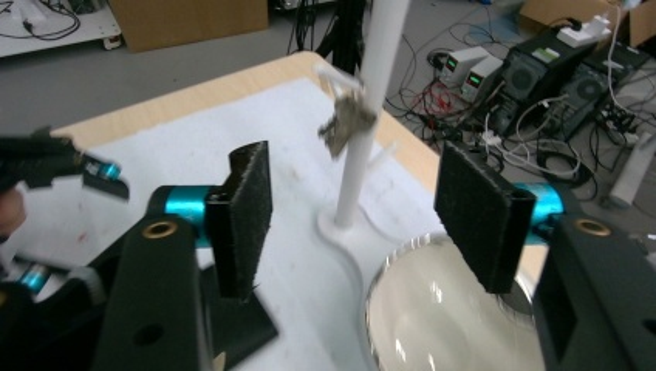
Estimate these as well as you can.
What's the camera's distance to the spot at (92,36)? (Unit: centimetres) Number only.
157.0
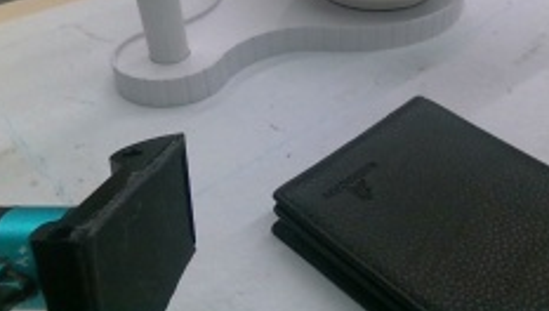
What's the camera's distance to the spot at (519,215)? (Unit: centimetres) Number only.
17.4
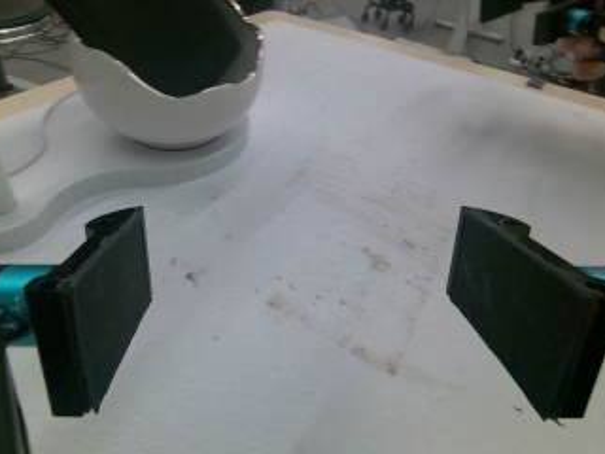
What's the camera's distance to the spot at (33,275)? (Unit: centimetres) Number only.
7.2
